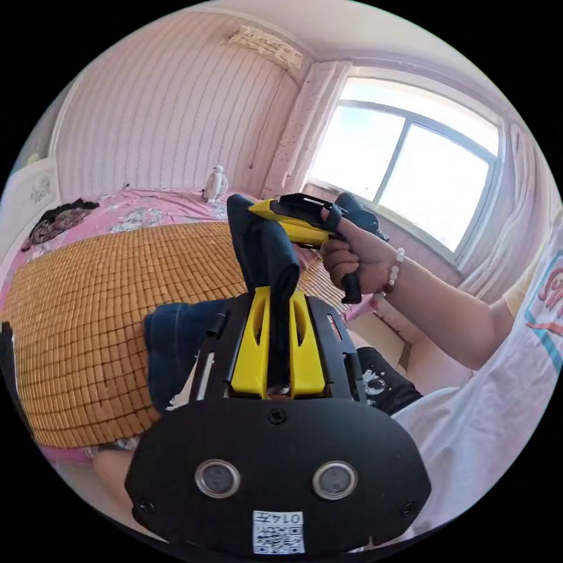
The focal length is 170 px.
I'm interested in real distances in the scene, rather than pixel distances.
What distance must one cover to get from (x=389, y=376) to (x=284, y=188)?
2.156 meters

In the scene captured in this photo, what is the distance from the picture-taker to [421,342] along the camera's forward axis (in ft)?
3.991

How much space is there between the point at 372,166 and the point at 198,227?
1.783 m

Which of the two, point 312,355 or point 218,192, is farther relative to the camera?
point 218,192

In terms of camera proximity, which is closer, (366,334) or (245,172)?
(366,334)

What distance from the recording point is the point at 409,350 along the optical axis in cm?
133.7

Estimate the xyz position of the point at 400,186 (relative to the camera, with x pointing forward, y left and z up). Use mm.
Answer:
(1206, -1166, 1000)

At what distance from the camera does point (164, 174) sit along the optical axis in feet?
3.988

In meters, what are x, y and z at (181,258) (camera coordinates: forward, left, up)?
(0.539, 0.377, 0.106)

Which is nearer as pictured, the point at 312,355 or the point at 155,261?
the point at 312,355

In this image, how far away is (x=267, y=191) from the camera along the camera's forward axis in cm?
209.1

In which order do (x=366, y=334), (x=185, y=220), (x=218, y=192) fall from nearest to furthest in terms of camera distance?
1. (x=185, y=220)
2. (x=218, y=192)
3. (x=366, y=334)

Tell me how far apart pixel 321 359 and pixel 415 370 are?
1511 mm

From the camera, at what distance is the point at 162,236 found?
0.603 meters

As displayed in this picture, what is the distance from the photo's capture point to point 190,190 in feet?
4.367

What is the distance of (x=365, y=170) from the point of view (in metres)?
1.396

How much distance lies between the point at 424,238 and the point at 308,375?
1753mm

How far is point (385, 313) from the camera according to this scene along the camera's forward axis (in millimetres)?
1548

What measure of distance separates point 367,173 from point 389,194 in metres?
0.336

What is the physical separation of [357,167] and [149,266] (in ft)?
6.690

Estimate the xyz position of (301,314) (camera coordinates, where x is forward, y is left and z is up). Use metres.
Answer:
(0.098, -0.011, -0.016)

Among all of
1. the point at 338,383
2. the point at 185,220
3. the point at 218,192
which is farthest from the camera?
the point at 218,192

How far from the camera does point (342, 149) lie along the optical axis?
1.453 m
